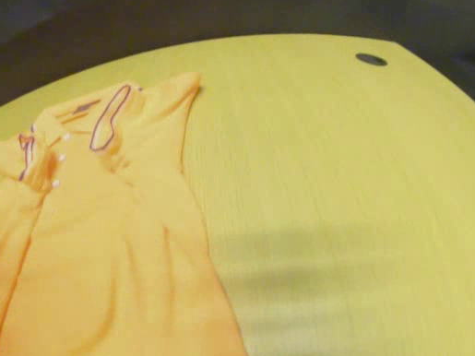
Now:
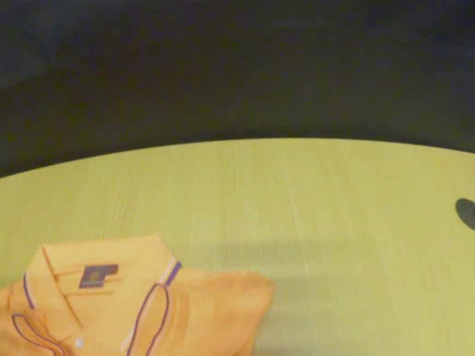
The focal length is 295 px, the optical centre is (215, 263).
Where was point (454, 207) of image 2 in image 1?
[355, 57]
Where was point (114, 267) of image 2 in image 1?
[97, 101]
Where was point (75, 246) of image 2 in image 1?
[70, 101]
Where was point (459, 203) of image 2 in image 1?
[359, 55]
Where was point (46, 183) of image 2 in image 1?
[49, 91]
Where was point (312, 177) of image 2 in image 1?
[237, 52]
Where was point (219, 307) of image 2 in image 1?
[165, 97]
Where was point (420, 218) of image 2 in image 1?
[322, 61]
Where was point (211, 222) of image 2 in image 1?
[165, 76]
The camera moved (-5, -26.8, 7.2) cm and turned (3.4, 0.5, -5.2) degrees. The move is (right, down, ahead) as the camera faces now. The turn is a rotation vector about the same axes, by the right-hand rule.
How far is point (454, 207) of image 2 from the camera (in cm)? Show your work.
Match in image 1: (355, 57)
Lens distortion: too large to triangulate
Estimated depth: about 29.6 cm
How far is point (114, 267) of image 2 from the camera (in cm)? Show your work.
Match in image 1: (97, 101)
Lens distortion: too large to triangulate
Estimated depth: about 29.7 cm
